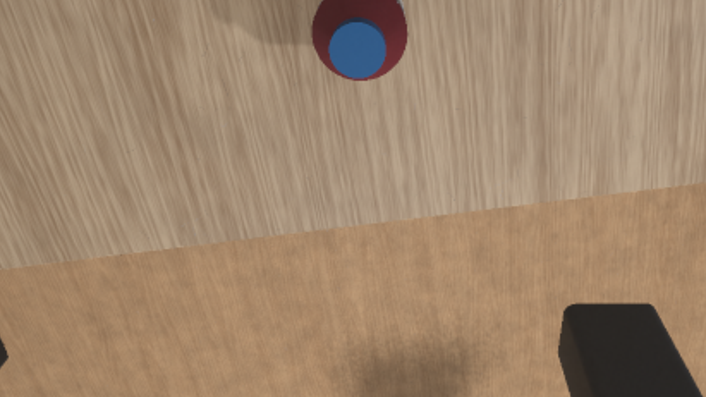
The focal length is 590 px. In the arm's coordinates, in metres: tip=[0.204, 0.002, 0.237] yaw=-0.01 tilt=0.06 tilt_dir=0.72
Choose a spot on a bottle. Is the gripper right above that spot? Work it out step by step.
Bottle: at (358, 30)
Going straight down, the gripper lands at: (352, 7)
Error right in the picture: about 0.004 m
Error up in the picture: about -0.007 m
Picture right, in the arm's axes = (cos(yaw), sin(yaw)) = (cos(-0.01), sin(-0.01)) = (1.000, -0.010)
Picture up, in the arm's axes = (-sin(yaw), cos(yaw)) = (0.010, 1.000)
Move = error right * picture right + error up * picture up = 0.004 * (1.000, -0.010) + (-0.007) * (0.010, 1.000) = (0.004, -0.007) m
New position = tip + move = (0.204, 0.002) + (0.004, -0.007) = (0.208, -0.005) m
Distance to move = sqrt(0.004^2 + (-0.007)^2) = 0.008 m
Lined up (within 0.02 m)? 0.008 < 0.02, so yes
